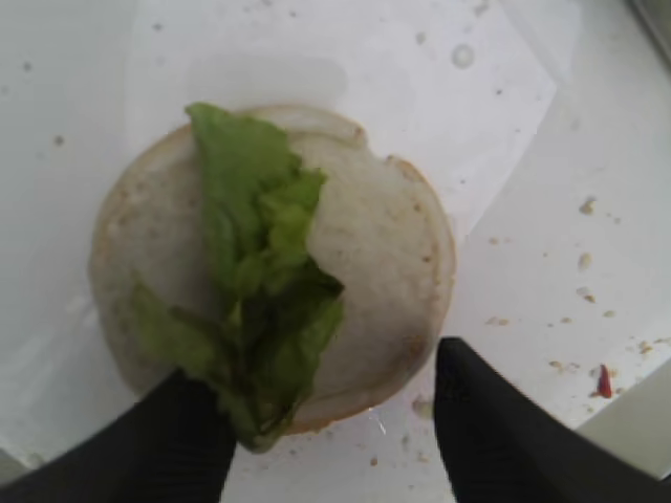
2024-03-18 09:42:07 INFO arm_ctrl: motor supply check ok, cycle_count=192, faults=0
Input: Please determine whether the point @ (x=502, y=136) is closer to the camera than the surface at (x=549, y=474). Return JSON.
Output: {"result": false}
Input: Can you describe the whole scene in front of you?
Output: A round, pale piece of bread sits on a white surface with a leafy green piece of lettuce lying across it. Crumbs and small specks are scattered around, including a little red bit on the right. My two dark gripper fingers reach in from the bottom edge, and the view is somewhat blurry.
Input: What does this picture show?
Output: It shows a piece of green lettuce on a round, pale piece of bread, with my two dark gripper fingers at the bottom of the view.
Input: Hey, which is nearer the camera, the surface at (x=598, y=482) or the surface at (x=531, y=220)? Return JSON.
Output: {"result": "surface at (x=598, y=482)"}
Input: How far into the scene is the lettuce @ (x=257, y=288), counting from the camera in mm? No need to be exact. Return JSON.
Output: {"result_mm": 110}
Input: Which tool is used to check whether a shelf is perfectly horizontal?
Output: A spirit level
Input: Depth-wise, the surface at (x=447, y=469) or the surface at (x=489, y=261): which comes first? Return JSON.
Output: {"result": "surface at (x=447, y=469)"}
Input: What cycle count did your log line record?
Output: 192 cycles
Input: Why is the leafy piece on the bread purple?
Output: It isn't purple; the leafy piece is green.
